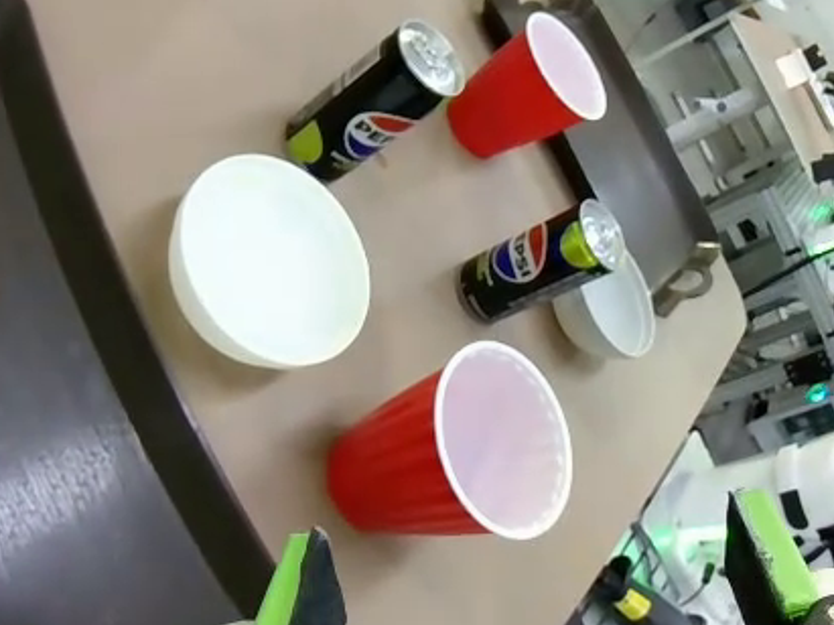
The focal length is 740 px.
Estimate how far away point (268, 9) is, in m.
0.49
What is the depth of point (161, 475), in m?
0.30
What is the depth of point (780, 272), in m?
2.28
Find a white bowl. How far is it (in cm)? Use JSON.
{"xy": [270, 276], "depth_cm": 34.6}
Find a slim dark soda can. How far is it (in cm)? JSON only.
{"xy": [408, 74], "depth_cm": 38.9}
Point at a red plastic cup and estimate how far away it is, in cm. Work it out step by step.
Position in the image: (481, 410)
Edge pixels: (345, 432), (568, 443)
Apparent size = sqrt((568 - 345)^2 + (443 - 432)^2) = 223 px
Physical size: about 11.8 cm
Distance from the camera = focal length * physical size / apparent size = 740 * 11.8 / 223 = 39.2 cm
